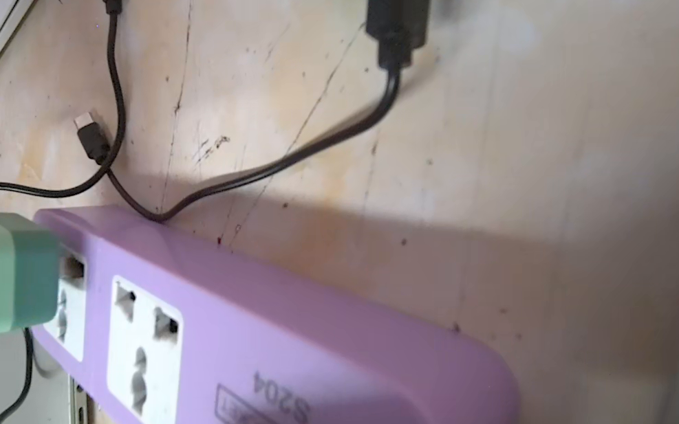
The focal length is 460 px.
Pixel (7, 27) and pixel (620, 381) differ in depth, and the closer of them is pixel (620, 381).
Of pixel (75, 73) and pixel (377, 400), the one sitting further away is pixel (75, 73).
Taking depth into account, pixel (483, 273) and pixel (377, 400) are 35 millimetres apart.
The distance from the camera to pixel (349, 250) comes out to 115 millimetres.
The camera is separated from pixel (483, 273) by 99 millimetres.
The distance between the lens and pixel (563, 399) is 93 millimetres.
